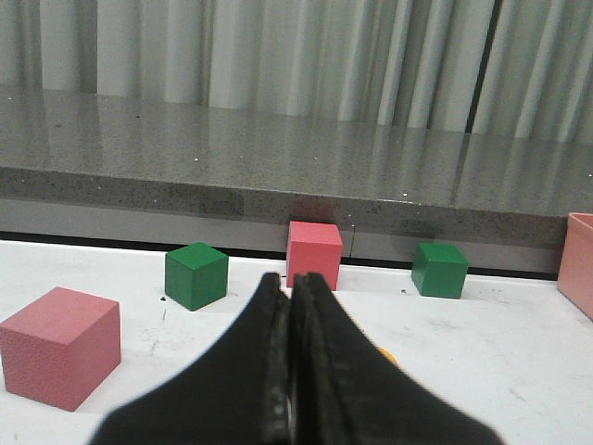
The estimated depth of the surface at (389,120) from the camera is 47 in.
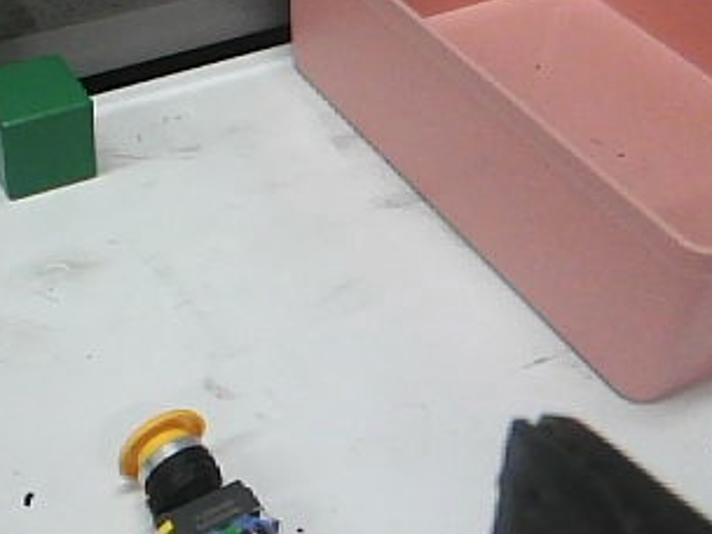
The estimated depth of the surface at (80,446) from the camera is 18 in.
